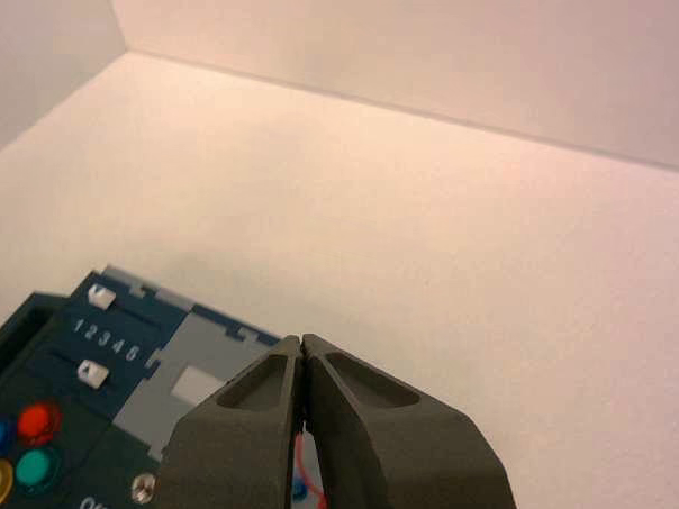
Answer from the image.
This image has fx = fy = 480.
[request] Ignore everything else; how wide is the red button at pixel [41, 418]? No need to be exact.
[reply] 0.03m.
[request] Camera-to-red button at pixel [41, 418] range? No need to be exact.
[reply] 0.34m.
